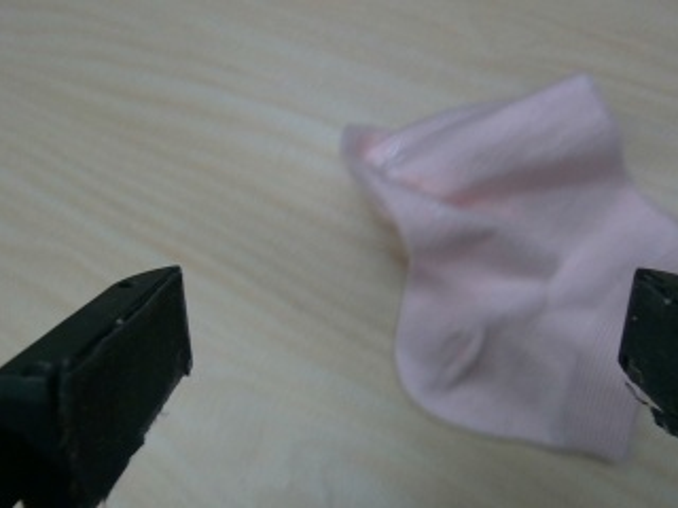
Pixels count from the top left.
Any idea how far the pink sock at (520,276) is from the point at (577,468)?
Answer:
about 6.0 centimetres
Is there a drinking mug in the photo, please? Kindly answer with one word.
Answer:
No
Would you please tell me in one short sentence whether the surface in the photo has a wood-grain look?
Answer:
Yes, the surface has a wood-grain look.
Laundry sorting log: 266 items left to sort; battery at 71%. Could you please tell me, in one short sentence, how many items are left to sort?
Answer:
There are 266 items left to sort.
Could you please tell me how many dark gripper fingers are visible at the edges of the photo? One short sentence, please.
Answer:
There are two dark gripper fingers visible.
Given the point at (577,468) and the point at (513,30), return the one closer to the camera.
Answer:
the point at (577,468)
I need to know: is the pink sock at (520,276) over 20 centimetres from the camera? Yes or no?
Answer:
no
